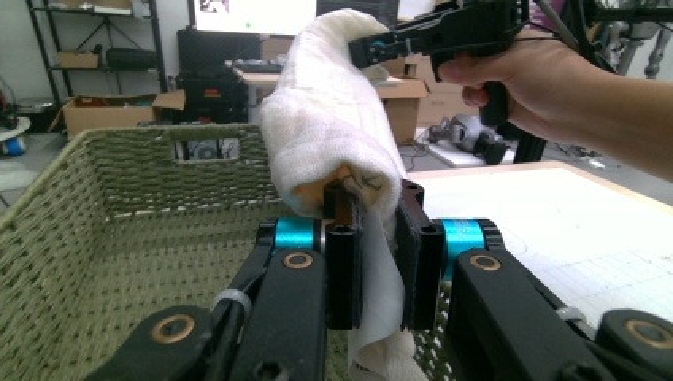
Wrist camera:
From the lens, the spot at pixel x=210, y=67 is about 2.66 m away.
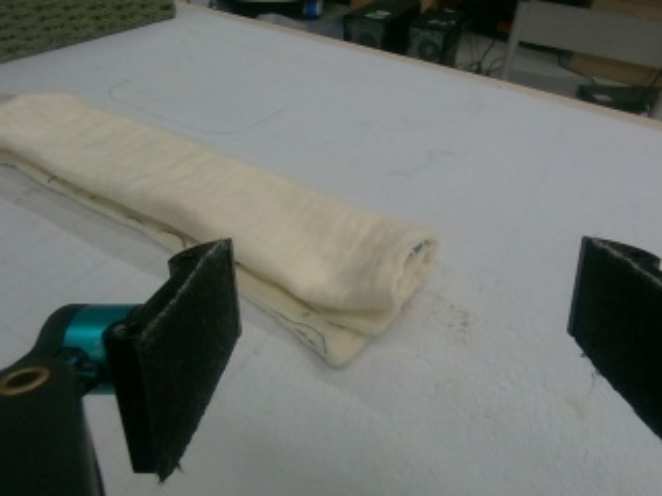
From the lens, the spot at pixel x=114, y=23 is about 0.49 m away.
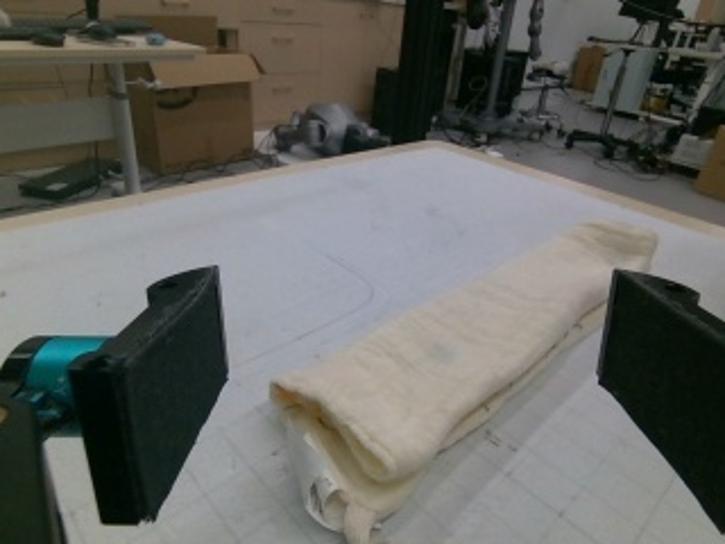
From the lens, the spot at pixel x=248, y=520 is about 0.18 m away.
